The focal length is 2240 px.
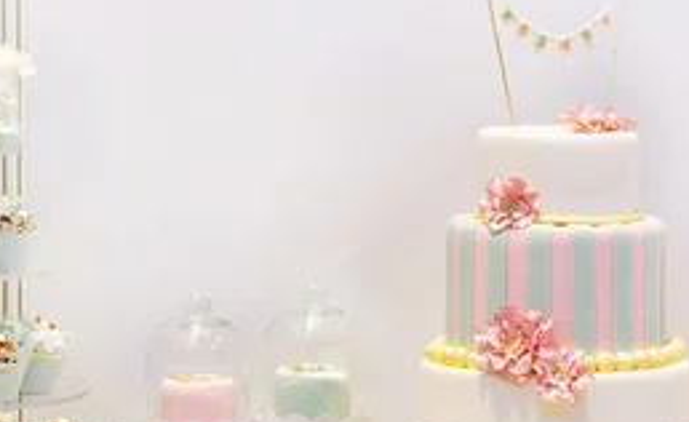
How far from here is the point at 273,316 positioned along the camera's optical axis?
173 inches

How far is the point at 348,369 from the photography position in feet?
14.2

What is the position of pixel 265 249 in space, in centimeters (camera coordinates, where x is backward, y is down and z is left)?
(-440, 8, 15)

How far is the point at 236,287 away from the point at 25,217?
1.70ft

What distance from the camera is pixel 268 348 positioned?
14.2 ft

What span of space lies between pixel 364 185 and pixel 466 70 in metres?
0.30

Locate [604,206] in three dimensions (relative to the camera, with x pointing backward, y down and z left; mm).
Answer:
(-3966, -7, -464)

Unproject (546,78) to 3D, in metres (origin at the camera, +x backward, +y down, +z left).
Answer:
(-4.32, -0.26, -0.39)

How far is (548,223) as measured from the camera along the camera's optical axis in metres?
3.96

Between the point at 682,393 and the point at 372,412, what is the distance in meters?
0.68

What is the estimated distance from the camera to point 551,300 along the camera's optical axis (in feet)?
12.9

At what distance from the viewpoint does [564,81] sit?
4313mm

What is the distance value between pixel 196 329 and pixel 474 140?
2.13 ft

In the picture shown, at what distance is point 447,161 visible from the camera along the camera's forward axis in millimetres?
4352

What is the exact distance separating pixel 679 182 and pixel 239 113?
34.2 inches

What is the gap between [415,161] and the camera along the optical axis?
4.36 meters

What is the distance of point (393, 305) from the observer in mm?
4388

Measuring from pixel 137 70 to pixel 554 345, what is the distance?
1.04m
